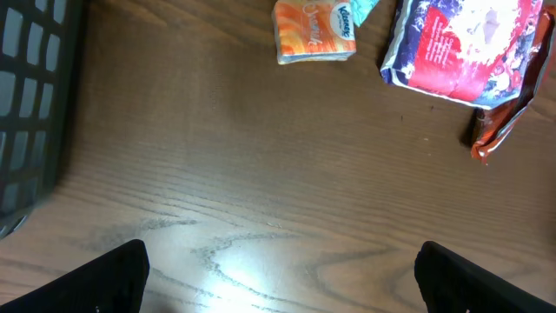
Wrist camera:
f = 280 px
The up/down offset of the orange glossy snack packet near (314, 22) from the tool axis, in the tool frame, is seven centimetres up.
To reach the chocolate wrapper near (497, 120), the hand has to go right.
The orange glossy snack packet near (314, 22) lies to the gripper's right.
Looking down the gripper's axis, the fingertips are behind the orange glossy snack packet near (314, 22) by twenty-one centimetres.
In the pointing direction, the distance still to close between the jaws and the chocolate wrapper near (497, 120) is twenty-one centimetres.
